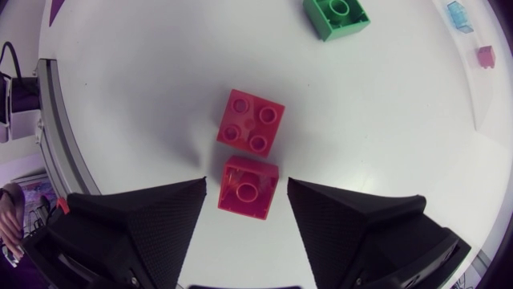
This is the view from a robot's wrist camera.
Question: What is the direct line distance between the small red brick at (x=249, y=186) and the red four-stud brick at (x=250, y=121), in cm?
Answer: The segment joining the small red brick at (x=249, y=186) and the red four-stud brick at (x=250, y=121) has a length of 4.0 centimetres.

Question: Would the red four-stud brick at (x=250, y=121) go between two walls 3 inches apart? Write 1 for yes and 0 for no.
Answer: 1

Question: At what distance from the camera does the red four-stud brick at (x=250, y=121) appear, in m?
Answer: The distance between the lens and the red four-stud brick at (x=250, y=121) is 0.101 metres.

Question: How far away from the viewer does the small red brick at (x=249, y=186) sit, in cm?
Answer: In camera coordinates, the small red brick at (x=249, y=186) has a depth of 11.0 centimetres.

